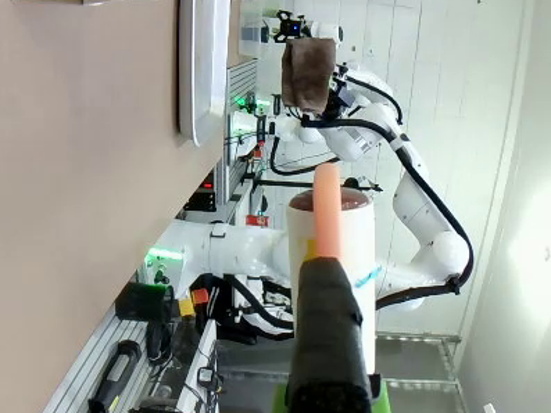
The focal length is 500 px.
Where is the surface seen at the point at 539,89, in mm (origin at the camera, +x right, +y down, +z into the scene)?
(1889, -879, 3230)

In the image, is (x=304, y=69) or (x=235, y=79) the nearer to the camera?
(x=304, y=69)

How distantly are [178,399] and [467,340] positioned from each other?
3.712m

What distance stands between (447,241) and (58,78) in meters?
0.870

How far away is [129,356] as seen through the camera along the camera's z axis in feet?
3.096

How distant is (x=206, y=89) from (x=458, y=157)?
3268mm

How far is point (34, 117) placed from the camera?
364mm

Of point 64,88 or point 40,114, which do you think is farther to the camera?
point 64,88

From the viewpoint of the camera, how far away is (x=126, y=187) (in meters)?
0.591

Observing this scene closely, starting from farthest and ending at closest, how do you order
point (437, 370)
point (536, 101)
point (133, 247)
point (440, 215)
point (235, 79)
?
point (437, 370) > point (536, 101) > point (235, 79) > point (440, 215) > point (133, 247)

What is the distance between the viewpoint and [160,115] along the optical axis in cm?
69.8

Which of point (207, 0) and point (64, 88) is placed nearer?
point (64, 88)

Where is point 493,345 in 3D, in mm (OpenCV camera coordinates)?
(1689, 1060, 3534)

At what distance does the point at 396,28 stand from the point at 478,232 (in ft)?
5.854

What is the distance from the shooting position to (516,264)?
335.4 centimetres

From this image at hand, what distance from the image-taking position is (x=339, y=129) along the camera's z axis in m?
1.217

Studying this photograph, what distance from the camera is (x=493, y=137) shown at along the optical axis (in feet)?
12.169

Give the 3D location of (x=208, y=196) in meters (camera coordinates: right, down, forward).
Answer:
(-0.295, -0.048, 2.215)

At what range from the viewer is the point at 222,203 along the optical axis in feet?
7.313

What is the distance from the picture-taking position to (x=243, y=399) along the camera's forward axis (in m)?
3.637

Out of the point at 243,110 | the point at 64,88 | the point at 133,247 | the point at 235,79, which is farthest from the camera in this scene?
the point at 243,110

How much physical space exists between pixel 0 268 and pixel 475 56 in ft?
12.646

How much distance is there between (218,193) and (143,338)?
118.2 centimetres
